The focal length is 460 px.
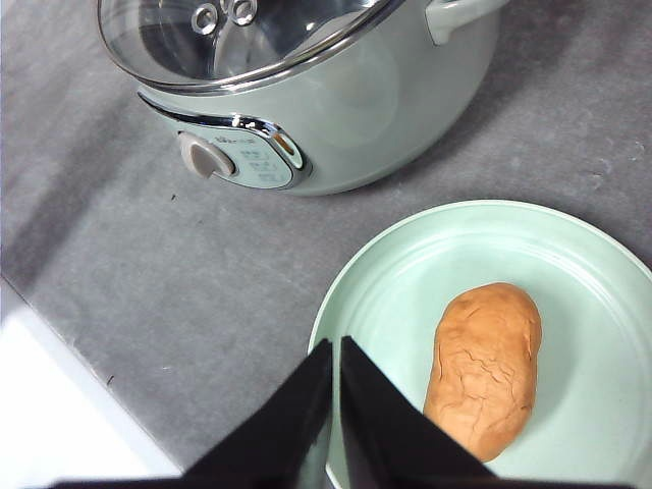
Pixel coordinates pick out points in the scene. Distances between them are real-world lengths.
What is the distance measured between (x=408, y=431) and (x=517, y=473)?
0.671ft

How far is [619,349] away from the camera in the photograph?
24.5 cm

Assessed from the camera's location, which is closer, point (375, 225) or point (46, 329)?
point (375, 225)

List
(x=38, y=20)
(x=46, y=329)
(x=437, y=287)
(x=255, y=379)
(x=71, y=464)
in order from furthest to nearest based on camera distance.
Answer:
(x=38, y=20), (x=46, y=329), (x=71, y=464), (x=255, y=379), (x=437, y=287)

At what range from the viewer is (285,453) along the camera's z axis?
0.07 metres

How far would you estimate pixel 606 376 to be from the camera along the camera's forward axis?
0.24 metres

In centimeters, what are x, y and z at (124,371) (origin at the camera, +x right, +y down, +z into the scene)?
(-16.2, 9.9, 35.6)

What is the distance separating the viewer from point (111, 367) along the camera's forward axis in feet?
1.19

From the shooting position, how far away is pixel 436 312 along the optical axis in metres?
0.29

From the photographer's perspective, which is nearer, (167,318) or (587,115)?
(587,115)

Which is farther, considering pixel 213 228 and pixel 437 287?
pixel 213 228

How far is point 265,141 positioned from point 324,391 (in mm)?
187

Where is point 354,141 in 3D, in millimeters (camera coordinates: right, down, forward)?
(11, -60, 269)

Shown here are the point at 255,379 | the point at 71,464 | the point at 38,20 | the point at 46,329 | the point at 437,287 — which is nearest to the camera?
the point at 437,287

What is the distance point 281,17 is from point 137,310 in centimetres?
26.8

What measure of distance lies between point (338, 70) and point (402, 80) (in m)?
0.04

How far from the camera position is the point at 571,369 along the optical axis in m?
0.25

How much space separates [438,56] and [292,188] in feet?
0.40

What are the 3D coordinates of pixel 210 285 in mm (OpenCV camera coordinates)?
(-97, 33, 358)

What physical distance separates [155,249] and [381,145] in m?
0.22

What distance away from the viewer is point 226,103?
240 mm

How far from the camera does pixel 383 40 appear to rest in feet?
0.73

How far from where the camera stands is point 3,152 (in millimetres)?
524
